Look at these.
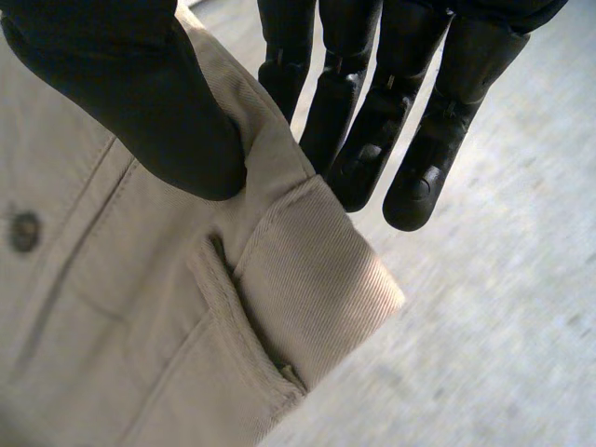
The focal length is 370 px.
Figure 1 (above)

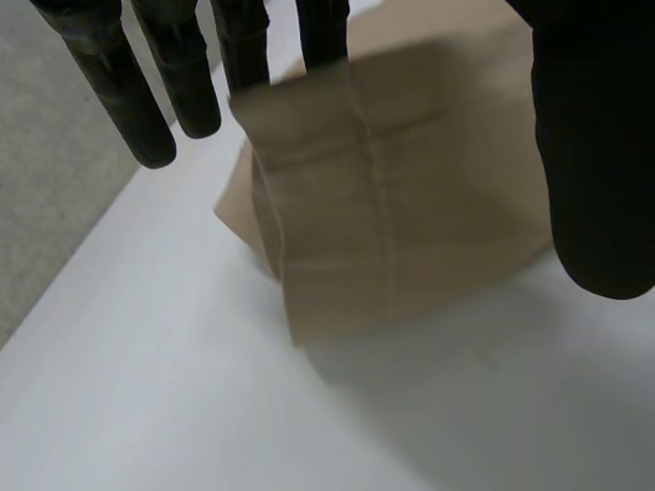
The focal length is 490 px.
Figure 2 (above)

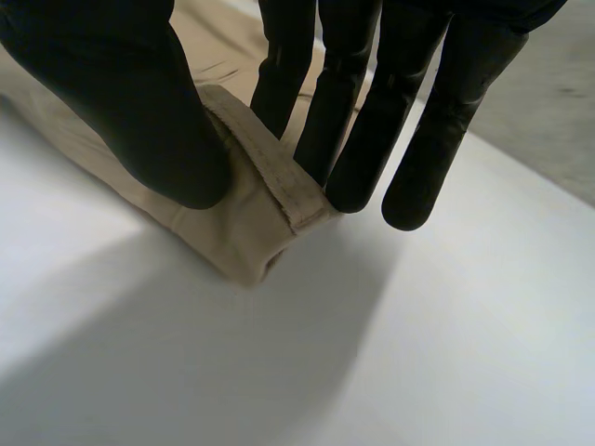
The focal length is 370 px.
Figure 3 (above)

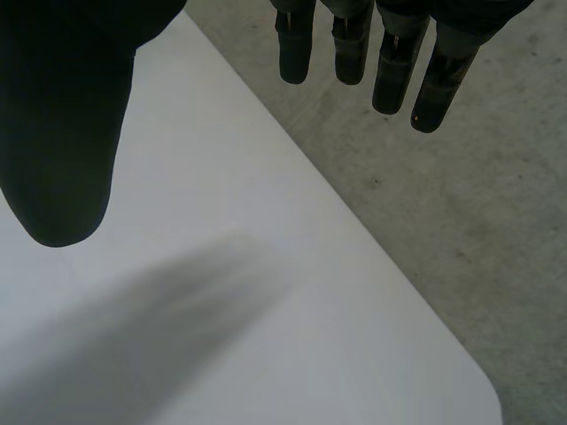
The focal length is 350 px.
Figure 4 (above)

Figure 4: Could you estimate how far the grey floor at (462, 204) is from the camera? About 616 mm from the camera.
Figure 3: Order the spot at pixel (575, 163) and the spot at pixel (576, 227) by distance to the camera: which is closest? The spot at pixel (576, 227) is closest.
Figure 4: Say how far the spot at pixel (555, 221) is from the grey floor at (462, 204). Just about 138 mm.
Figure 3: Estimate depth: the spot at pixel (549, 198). Approximately 448 mm.
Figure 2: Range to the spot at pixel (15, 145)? The camera is 504 mm from the spot at pixel (15, 145).
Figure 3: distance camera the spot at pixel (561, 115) Estimated at 504 mm.
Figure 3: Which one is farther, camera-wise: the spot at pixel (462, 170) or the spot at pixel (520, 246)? The spot at pixel (462, 170) is the more distant one.
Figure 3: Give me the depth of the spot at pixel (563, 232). 340 mm, roughly.
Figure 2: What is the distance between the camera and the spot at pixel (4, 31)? Maybe 481 mm.
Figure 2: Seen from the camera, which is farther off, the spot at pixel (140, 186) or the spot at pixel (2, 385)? The spot at pixel (140, 186) is deeper.
